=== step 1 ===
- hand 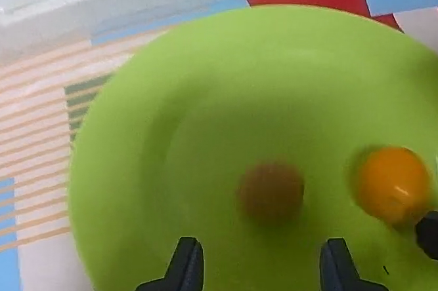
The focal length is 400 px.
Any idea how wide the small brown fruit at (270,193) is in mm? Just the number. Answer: 28
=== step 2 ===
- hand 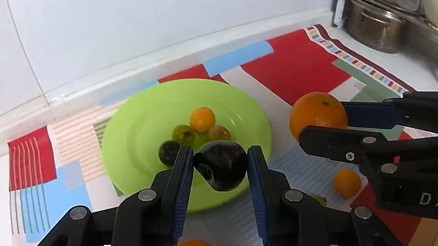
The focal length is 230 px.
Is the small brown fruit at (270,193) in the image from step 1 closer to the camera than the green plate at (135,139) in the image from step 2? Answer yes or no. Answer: Yes
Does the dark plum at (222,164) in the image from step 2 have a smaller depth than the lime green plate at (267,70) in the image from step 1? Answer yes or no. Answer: Yes
